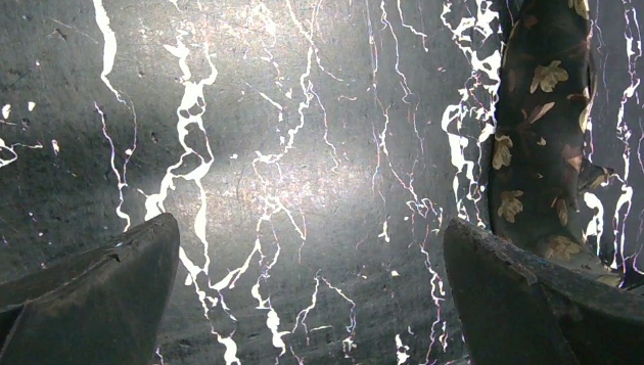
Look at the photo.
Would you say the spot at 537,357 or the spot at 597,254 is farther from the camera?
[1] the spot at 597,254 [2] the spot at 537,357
1
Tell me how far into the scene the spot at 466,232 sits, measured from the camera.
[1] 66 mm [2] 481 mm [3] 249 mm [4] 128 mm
4
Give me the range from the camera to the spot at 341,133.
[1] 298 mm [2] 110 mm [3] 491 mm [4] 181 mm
1
